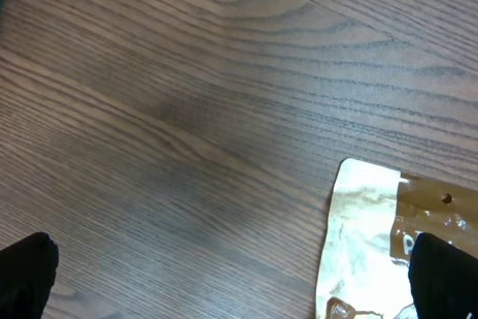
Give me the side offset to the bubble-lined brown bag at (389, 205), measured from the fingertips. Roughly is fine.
Looks like 0.12 meters to the right.

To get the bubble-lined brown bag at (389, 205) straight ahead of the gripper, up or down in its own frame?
It's down.

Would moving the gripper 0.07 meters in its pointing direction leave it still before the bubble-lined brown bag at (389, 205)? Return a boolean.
True

